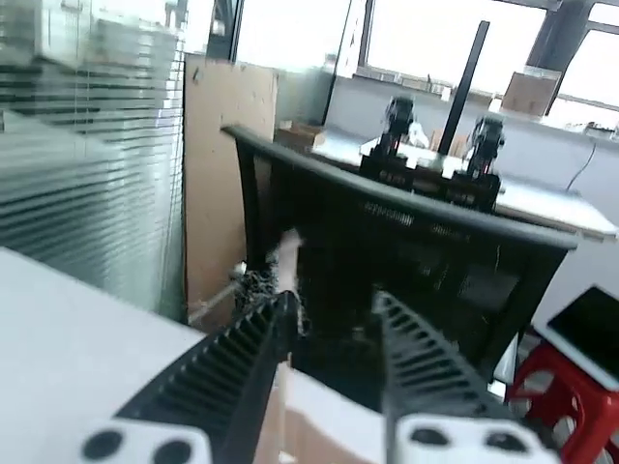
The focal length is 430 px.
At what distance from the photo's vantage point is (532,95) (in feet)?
5.692

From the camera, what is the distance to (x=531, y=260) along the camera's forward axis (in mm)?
504

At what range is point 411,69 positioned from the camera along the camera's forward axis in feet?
6.415

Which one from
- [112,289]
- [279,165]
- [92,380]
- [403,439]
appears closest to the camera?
[403,439]

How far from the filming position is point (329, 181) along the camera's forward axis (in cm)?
55.5

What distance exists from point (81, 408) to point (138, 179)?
29.78 inches

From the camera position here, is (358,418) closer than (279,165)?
Yes

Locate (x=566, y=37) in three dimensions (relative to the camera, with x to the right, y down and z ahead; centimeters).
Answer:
(96.5, -76.0, 169.9)

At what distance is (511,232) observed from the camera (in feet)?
1.604

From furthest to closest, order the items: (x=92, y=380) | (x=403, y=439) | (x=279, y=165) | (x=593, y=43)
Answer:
(x=593, y=43) → (x=279, y=165) → (x=92, y=380) → (x=403, y=439)

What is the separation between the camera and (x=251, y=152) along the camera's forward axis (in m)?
0.622

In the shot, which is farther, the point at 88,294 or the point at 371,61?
the point at 371,61

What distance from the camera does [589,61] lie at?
1.714 meters

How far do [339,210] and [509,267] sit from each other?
218mm

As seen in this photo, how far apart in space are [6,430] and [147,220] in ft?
2.635

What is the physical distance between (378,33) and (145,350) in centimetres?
187.6

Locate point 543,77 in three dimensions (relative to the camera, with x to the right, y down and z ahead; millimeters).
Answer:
(873, -601, 1703)

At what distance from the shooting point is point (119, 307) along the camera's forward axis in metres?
0.494

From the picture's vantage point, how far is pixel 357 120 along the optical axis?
2.095 m

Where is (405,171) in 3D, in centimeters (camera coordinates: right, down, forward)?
(24.1, -16.8, 120.3)

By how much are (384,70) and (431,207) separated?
1.643 m

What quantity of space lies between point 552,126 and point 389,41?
0.783 m

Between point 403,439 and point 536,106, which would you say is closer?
point 403,439
